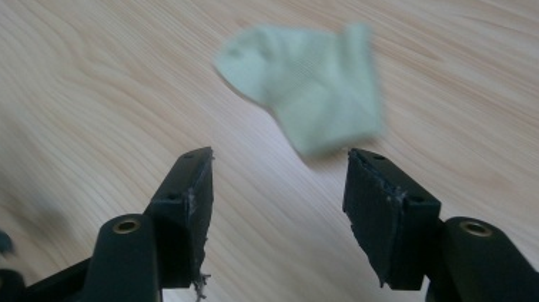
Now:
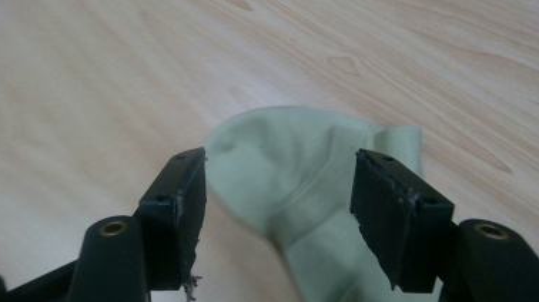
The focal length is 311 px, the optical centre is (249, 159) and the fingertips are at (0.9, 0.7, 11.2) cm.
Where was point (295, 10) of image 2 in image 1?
out of view
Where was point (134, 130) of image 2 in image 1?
[172, 51]
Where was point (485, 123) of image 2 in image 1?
[423, 31]
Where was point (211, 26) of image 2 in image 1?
out of view
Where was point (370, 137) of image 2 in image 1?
[336, 40]
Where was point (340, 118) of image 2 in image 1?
[315, 30]
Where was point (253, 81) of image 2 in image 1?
[253, 15]
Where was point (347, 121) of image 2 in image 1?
[320, 32]
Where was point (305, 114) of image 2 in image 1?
[291, 28]
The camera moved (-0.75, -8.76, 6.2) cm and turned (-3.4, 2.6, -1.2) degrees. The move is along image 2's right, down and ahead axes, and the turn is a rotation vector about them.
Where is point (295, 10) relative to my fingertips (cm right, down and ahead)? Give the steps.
Match in image 1: out of view, so can't triangulate
Estimated depth ≈ 20.5 cm
Right of the camera = (x - centre x) · depth / focal length = (295 - 249) · 20.5 / 311 = 3.0 cm
Down from the camera = (y - centre y) · depth / focal length = (10 - 159) · 20.5 / 311 = -9.8 cm
From the fingertips = (right, down, depth) - fingertips = (3.0, -9.8, 20.5) - (0.9, 0.7, 11.2) = (2.1, -10.5, 9.3) cm
Between the fingers? no
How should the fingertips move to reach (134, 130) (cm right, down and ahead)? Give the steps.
Match in image 1: (172, 51)
Lens distortion: small
Corrected for the turn = (172, 51) rotated by (3.4, -2.6, 1.2) degrees = (157, 27)
Parallax in y = 27 - 130 = -103 px
Pixels from centre = 27 - 159 = -132 px
Depth = (focal length · move down - pixels from centre · move ahead) / parallax = (311 · (-8.76) - (-132) · 6.2) / (-103) = (-2724.36 - (-818.4)) / (-103) = -1905.96 / (-103) = 18.5 cm
Right of the camera = (x - centre x) · depth / focal length = (134 - 249) · 18.5 / 311 = -6.8 cm
Down from the camera = (y - centre y) · depth / focal length = (130 - 159) · 18.5 / 311 = -1.7 cm
From the fingertips = (right, down, depth) - fingertips = (-6.8, -1.7, 18.5) - (0.9, 0.7, 11.2) = (-7.7, -2.4, 7.3) cm
Between the fingers? no
